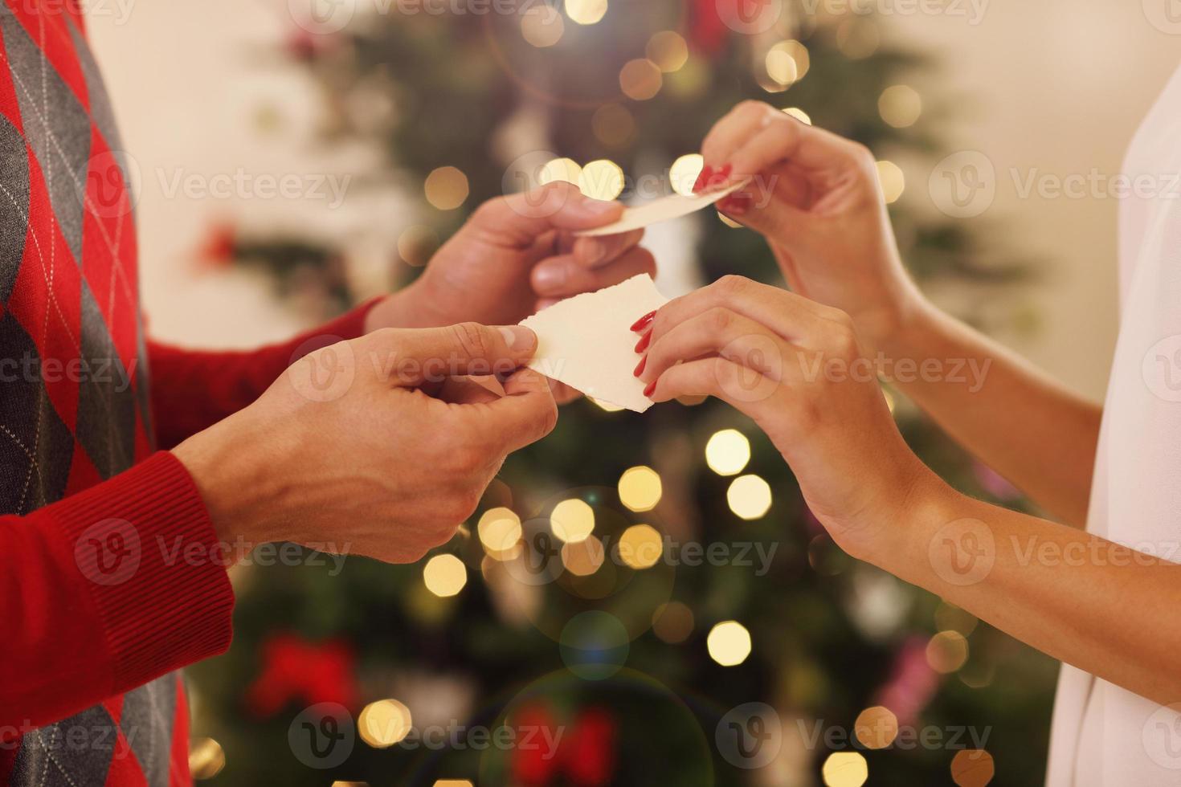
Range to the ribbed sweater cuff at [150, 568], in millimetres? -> Around 487 millimetres.
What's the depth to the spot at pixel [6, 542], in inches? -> Approximately 18.0 inches.
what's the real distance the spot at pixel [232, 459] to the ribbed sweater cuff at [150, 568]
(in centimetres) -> Approximately 6.2 centimetres.
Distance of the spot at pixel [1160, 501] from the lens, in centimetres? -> The spot at pixel [1160, 501] sits about 55.8 centimetres away.
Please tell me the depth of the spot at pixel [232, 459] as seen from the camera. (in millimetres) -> That's 519 millimetres.
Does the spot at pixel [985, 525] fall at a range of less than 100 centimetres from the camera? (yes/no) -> Yes.
